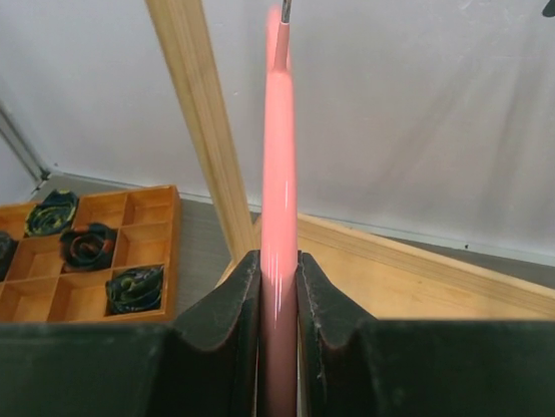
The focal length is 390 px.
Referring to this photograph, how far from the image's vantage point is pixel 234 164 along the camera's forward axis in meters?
0.455

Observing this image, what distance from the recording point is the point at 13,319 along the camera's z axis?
1.959 ft

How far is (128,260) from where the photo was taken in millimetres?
667

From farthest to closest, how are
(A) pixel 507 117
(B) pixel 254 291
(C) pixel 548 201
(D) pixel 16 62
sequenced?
(D) pixel 16 62
(C) pixel 548 201
(A) pixel 507 117
(B) pixel 254 291

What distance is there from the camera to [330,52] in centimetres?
50.0

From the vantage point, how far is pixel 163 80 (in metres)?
0.602

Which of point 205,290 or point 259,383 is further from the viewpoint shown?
point 205,290

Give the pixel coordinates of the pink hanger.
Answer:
(278, 118)

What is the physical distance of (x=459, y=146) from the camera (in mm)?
549

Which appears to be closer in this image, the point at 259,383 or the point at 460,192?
the point at 259,383

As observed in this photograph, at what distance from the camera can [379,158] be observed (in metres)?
0.604

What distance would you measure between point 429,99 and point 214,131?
0.293m

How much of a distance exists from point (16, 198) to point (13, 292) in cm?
30.0

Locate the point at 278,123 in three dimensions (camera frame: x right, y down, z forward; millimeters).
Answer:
(0, -31, 144)

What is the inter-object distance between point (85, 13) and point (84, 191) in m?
0.381

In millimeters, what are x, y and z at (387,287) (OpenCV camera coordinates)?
(172, 123, 612)

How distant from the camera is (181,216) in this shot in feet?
2.430

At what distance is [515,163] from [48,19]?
701 mm
